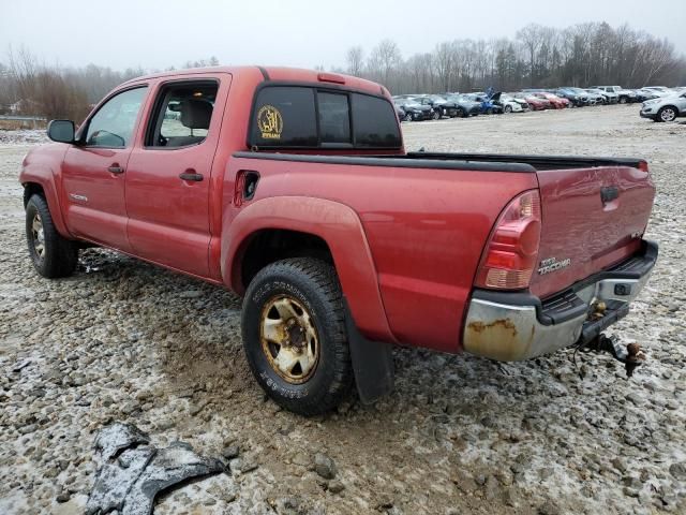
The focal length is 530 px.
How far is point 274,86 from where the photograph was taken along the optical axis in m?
3.31

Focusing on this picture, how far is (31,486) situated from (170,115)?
7.98ft

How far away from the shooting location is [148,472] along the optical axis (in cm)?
236

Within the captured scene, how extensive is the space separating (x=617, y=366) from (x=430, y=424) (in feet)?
4.73

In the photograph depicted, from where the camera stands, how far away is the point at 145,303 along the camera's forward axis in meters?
4.46

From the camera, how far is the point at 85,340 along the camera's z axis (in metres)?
3.73

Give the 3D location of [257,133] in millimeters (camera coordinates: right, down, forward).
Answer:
(-518, -752, 3205)

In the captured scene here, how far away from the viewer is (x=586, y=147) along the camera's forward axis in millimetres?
15594

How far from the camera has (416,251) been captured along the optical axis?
220cm

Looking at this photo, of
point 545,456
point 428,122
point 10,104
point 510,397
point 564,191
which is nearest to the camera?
point 564,191

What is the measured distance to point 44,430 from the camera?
2.70 meters

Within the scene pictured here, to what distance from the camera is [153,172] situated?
350 centimetres

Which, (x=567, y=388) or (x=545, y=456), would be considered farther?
(x=567, y=388)

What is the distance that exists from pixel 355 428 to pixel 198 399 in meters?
0.92

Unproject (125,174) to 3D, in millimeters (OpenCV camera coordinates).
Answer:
(-1545, -591, 3756)

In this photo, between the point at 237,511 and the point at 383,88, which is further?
the point at 383,88

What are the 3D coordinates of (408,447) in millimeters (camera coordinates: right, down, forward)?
(326, 941, 2609)

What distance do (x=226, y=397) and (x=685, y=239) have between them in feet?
18.8

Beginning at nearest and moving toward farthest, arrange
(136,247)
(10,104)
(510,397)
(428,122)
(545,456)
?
(545,456), (510,397), (136,247), (428,122), (10,104)

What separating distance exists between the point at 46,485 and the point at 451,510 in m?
1.77

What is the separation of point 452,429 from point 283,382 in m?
0.92

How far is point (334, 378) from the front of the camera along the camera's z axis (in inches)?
101

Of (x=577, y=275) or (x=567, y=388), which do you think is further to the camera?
(x=567, y=388)
